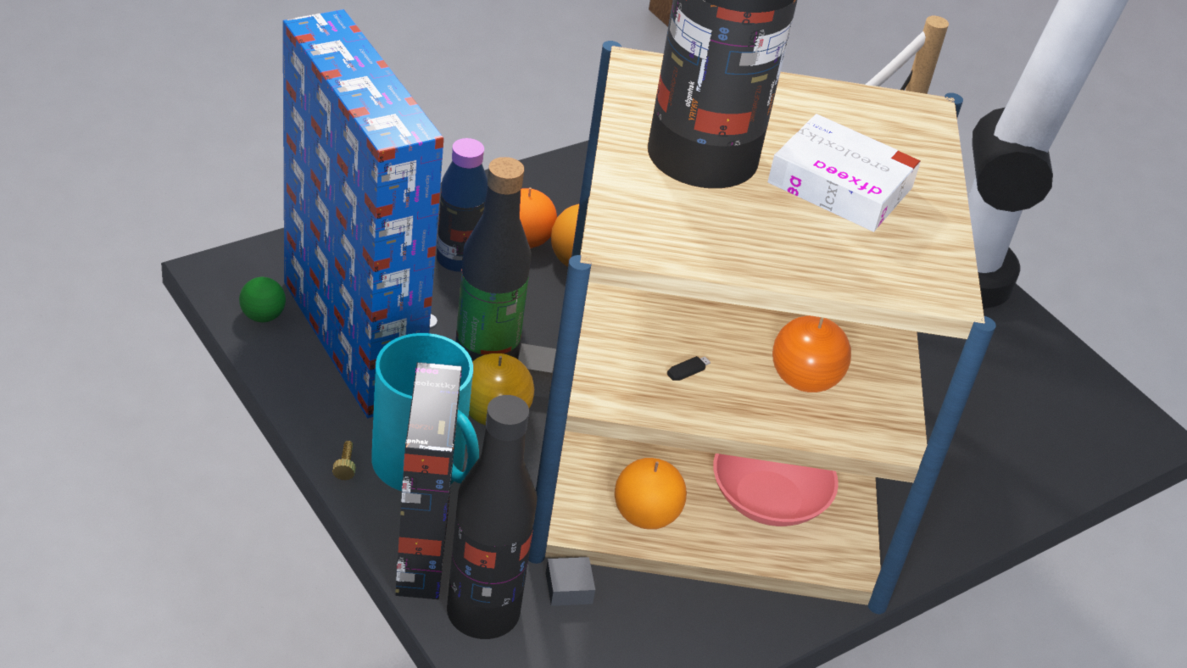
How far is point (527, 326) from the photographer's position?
1.59m

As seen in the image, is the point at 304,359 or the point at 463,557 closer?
the point at 463,557

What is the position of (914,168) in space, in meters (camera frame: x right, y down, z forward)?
(0.245, -0.127, 1.257)

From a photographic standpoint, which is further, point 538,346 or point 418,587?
point 538,346

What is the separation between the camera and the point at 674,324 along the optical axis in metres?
1.36

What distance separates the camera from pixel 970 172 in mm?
3007

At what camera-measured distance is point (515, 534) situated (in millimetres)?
1236

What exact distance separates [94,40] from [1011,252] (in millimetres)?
1890

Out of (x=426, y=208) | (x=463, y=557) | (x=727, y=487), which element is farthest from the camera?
(x=727, y=487)

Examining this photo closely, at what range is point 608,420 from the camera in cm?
127.2

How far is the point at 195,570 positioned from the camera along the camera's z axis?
2130 mm

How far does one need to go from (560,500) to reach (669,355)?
172 mm

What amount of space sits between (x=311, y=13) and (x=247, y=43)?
161 millimetres

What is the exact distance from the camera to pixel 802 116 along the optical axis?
4.393ft

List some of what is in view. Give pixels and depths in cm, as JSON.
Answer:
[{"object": "block", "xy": [538, 366], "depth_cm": 150.8}, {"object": "box", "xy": [844, 172], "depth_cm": 124.0}]

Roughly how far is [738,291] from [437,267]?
0.54 meters

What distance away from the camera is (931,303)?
118.3 centimetres

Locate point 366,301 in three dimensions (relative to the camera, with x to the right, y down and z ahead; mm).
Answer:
(-192, -28, 1396)
